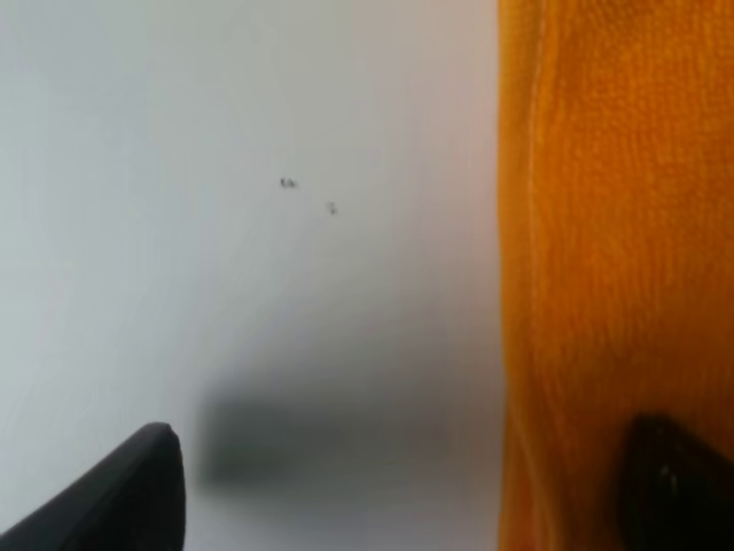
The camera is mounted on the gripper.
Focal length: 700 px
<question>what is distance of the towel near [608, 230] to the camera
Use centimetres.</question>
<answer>11.0 centimetres.</answer>
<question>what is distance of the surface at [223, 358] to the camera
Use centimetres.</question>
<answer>12.5 centimetres.</answer>
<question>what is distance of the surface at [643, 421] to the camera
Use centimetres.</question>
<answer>10.9 centimetres.</answer>
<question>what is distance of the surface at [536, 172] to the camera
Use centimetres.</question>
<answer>11.2 centimetres.</answer>
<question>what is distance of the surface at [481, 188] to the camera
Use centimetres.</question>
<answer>12.0 centimetres.</answer>
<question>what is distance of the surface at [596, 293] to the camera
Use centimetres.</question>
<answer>11.1 centimetres.</answer>
